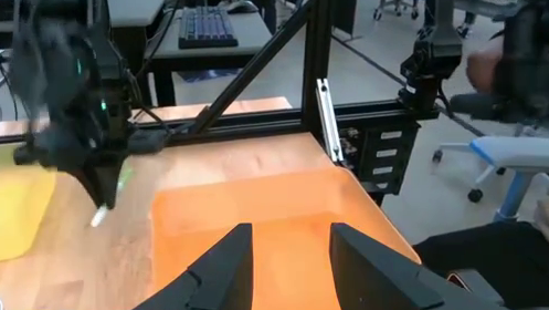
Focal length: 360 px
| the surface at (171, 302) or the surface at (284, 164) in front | The surface at (171, 302). |
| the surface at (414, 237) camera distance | 63.1 in. |
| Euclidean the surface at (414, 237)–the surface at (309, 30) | 50.4 in. |
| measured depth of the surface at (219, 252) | 3.2 in. |
